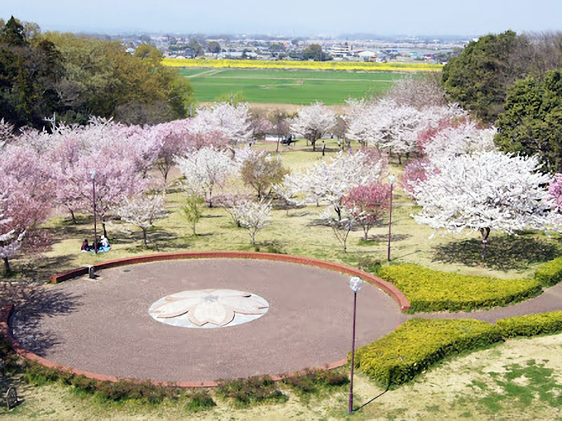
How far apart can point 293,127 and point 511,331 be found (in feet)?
159

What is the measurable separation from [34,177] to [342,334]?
2152 cm

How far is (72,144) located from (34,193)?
824cm

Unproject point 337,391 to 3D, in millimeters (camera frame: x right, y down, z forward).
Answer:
(1636, 5233, 19438)

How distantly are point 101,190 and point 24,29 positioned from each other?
36.0 m

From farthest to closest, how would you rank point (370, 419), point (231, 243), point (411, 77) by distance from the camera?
point (411, 77), point (231, 243), point (370, 419)

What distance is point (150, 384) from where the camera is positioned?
19109 mm

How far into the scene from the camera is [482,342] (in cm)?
2214

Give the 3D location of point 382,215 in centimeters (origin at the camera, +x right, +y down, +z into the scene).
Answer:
(534, 24, 3534)

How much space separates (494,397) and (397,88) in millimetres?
55493

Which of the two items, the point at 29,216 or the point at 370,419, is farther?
the point at 29,216

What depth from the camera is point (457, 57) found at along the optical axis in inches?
2463

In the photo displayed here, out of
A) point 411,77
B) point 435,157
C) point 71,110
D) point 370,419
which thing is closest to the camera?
point 370,419

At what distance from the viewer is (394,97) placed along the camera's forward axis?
67.8 meters

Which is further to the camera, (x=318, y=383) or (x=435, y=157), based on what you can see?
(x=435, y=157)

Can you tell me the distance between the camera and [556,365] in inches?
818

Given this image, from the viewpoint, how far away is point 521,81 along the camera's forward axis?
4078 centimetres

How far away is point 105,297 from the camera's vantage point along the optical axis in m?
26.9

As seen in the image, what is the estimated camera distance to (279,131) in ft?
247

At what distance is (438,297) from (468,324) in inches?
105

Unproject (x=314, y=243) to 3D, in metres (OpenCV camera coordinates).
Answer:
(1.73, 1.69, 34.78)

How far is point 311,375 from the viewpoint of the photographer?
64.7ft
